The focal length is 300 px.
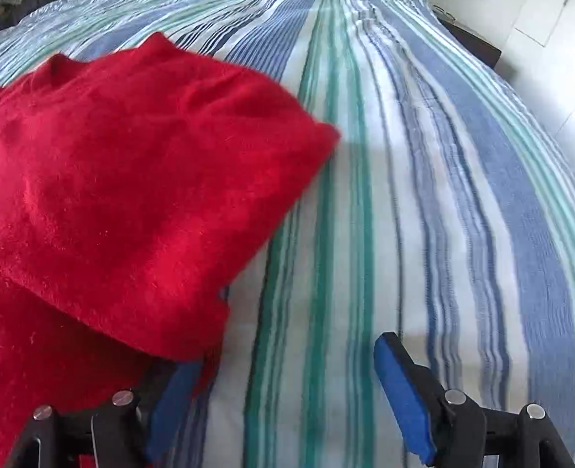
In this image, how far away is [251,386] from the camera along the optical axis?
0.091 metres

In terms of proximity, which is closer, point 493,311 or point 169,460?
point 169,460

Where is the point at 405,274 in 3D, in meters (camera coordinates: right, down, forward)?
(0.049, 0.016, 0.119)

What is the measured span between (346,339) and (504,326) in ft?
0.255

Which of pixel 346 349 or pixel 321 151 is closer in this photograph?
pixel 346 349

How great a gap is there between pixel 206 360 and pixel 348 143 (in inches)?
5.20

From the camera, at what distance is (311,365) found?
0.096 meters

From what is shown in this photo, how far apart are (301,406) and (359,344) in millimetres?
30

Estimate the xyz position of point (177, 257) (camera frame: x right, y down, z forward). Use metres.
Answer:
(-0.039, 0.008, 0.101)

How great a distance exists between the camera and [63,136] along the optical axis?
0.137 m

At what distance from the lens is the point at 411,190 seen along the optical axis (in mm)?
146

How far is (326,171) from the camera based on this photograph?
14.8 centimetres

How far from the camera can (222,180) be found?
0.417ft

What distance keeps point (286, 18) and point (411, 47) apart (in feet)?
0.551

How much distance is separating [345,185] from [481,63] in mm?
463

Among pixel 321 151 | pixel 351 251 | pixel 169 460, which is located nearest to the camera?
pixel 169 460

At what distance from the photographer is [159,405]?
0.065 m

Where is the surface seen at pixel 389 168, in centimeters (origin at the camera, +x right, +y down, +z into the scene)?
(5.5, -3.6, 15.4)

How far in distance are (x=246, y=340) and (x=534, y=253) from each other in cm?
16.3

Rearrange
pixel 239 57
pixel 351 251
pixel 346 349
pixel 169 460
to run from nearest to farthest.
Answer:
pixel 169 460, pixel 346 349, pixel 351 251, pixel 239 57

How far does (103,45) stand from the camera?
0.247m

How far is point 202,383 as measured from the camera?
0.090 meters

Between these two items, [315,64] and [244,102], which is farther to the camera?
[315,64]
